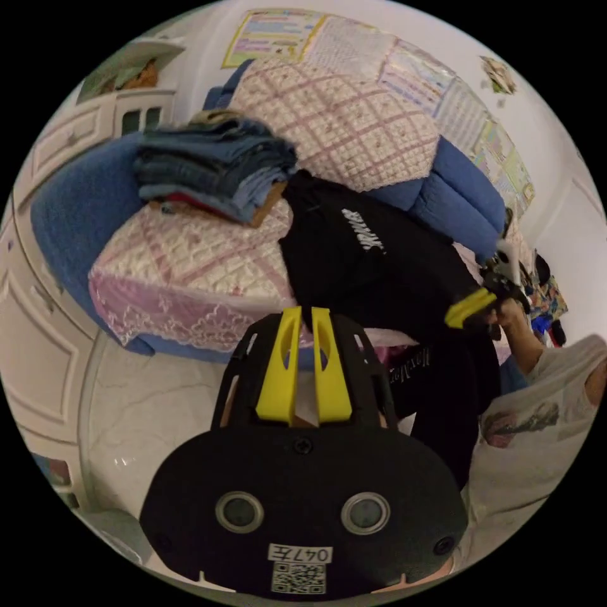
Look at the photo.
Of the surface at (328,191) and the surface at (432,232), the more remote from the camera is the surface at (432,232).
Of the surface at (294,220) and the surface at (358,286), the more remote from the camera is the surface at (294,220).
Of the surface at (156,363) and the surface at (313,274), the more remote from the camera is the surface at (156,363).
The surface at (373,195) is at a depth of 112.3 cm.
